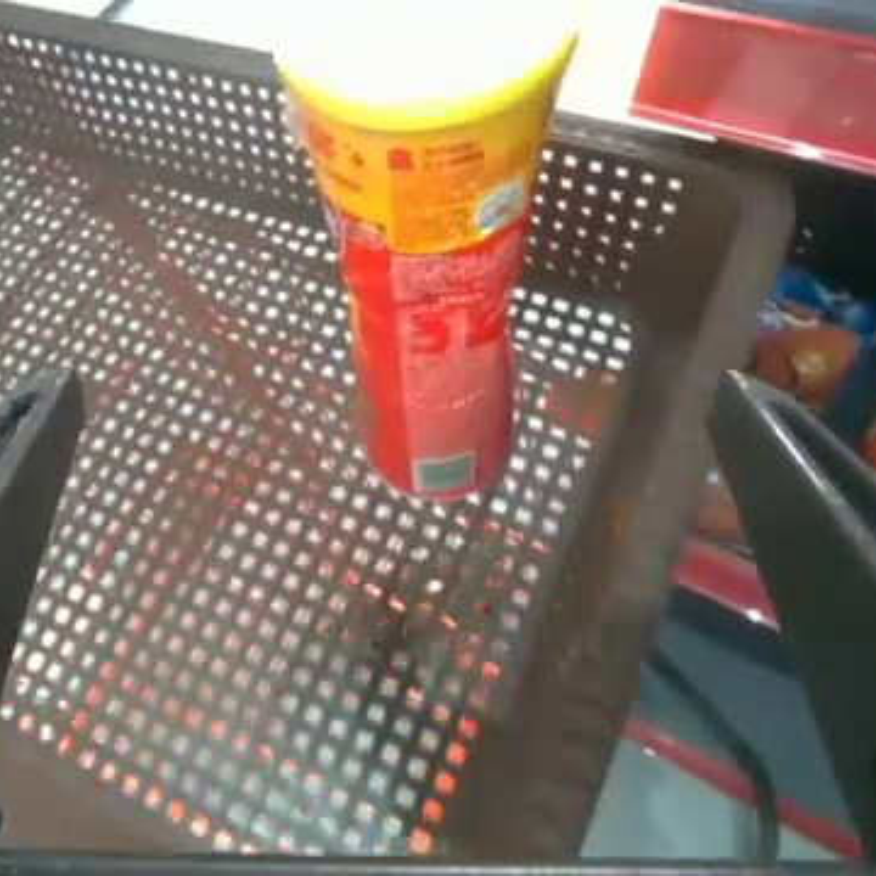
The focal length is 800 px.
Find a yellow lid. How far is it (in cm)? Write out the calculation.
Pixel: (402, 64)
Edge pixels: (278, 65), (565, 65)
Size in pixels = 565 - 278 = 287 px
Physical size ≈ 5.5 cm
Depth = focal length * physical size / size in pixels = 800 * 5.5 / 287 = 15.3 cm
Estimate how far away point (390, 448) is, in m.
0.283
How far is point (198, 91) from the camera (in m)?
0.393
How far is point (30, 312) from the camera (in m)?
0.416
